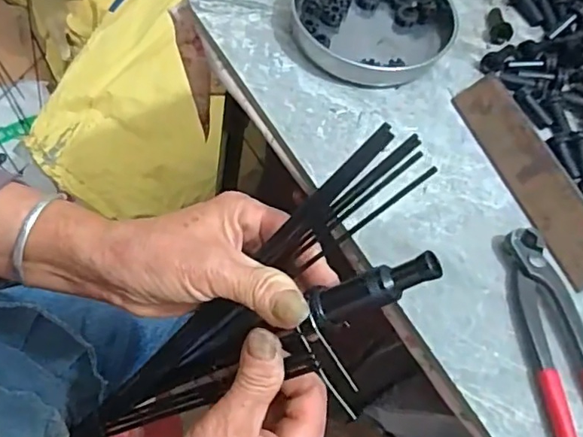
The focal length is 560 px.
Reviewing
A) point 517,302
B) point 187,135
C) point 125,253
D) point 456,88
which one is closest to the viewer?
point 125,253

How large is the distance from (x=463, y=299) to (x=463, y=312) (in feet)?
0.033

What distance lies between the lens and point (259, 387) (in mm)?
278

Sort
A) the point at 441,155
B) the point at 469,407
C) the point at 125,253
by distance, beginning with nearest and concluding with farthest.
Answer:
the point at 125,253, the point at 469,407, the point at 441,155

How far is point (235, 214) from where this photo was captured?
0.303 m

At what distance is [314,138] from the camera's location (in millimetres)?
456

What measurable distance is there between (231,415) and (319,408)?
48 millimetres

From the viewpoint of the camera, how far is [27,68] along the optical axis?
59.14 inches

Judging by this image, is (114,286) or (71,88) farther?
(71,88)

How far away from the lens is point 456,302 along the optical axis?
1.314ft

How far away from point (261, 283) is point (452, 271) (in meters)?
0.185

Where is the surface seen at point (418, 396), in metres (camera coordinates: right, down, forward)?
(0.244, 0.351, 1.108)

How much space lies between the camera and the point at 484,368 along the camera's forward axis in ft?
1.240

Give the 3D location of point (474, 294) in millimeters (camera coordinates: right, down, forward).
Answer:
(126, 54, 406)

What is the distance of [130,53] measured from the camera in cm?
101.5

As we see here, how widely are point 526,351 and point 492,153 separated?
159 millimetres

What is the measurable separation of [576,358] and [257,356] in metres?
0.231

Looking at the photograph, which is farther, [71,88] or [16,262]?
[71,88]

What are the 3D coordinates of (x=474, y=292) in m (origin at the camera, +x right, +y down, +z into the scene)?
(0.126, 0.053, 0.407)

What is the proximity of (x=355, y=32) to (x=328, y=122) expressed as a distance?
14.1cm

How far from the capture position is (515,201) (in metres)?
0.451

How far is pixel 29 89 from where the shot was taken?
4.889ft
